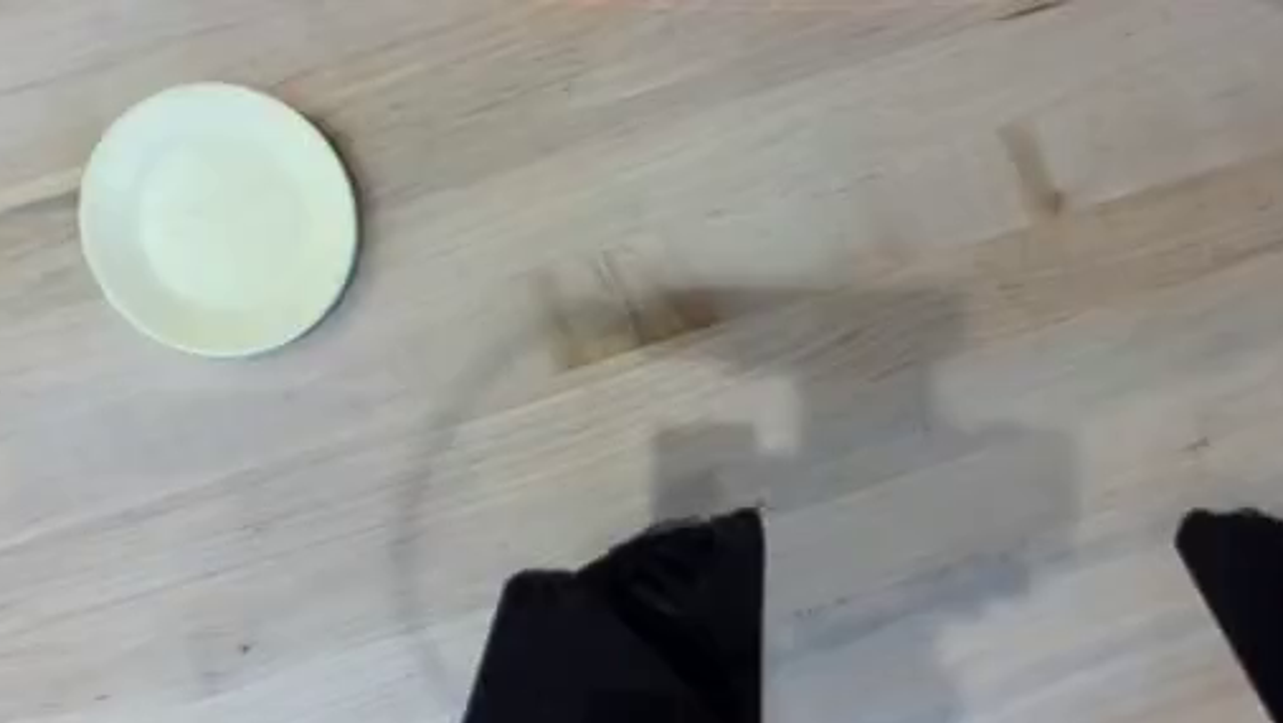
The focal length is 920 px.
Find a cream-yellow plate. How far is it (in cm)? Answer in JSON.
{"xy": [219, 216], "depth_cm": 40.0}
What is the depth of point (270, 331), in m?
0.405
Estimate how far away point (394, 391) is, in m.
0.411
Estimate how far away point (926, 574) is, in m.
0.428
